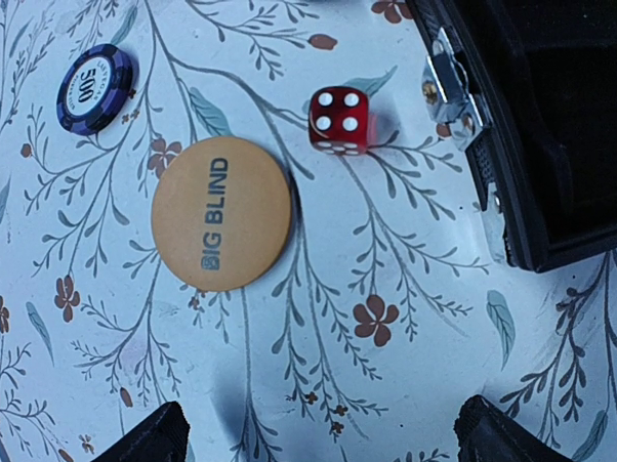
Am I, at my fingertips, closer than 20 centimeters to the red die? Yes or no?
Answer: yes
How far left or right, up or down, and forward or back must the fingertips move to reach the disc @ (96, 86), in cm? Roughly is fine.
Answer: left by 9, up by 10, forward by 6
